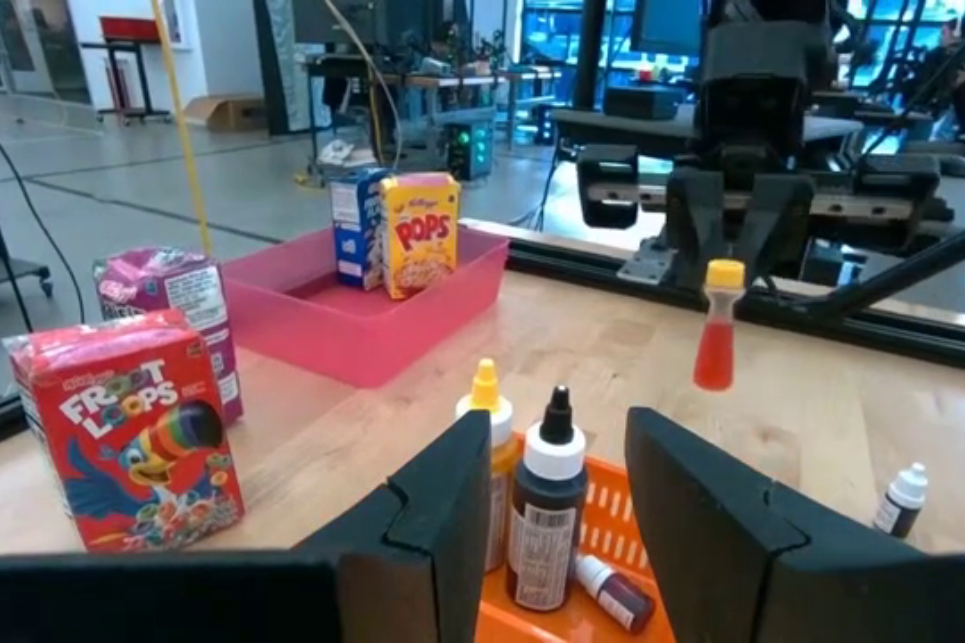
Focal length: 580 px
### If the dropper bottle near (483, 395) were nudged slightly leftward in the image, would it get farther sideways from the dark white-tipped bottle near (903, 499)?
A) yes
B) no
A

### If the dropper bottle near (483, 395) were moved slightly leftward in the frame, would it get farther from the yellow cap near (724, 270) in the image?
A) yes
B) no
A

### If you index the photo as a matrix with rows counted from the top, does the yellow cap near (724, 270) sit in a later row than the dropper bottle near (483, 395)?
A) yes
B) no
B

